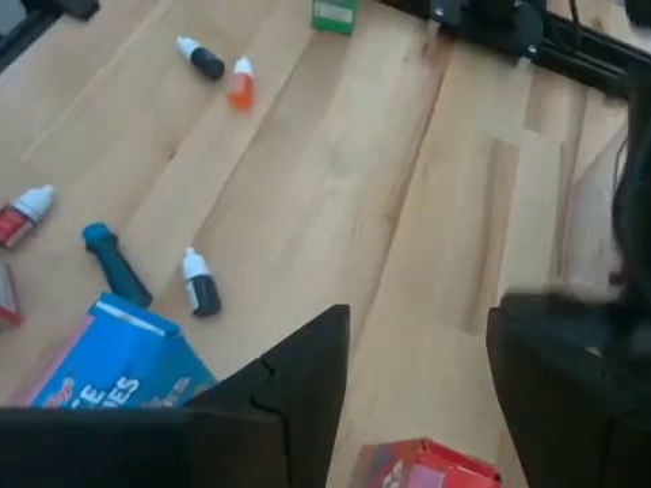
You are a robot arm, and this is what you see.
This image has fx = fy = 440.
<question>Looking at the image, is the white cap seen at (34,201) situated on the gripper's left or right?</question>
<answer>Left</answer>
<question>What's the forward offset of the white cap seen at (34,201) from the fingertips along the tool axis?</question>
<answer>Approx. 186 millimeters</answer>
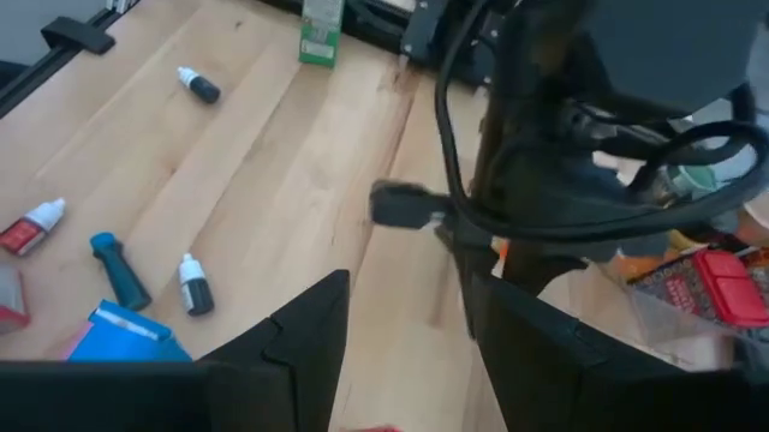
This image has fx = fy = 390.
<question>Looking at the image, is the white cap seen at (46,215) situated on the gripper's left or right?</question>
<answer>Left</answer>
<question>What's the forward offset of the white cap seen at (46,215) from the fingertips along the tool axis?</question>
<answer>Approx. 173 millimeters</answer>
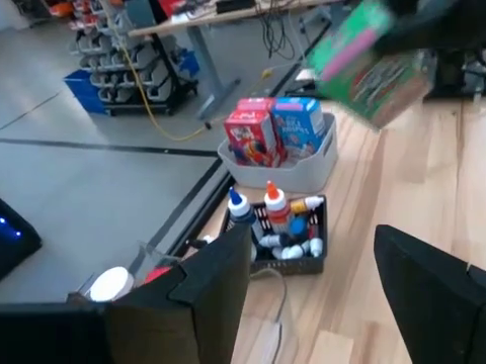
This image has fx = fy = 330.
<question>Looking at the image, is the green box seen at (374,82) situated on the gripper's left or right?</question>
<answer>Right</answer>
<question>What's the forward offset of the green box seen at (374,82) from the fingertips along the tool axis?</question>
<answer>Approx. 210 millimeters</answer>
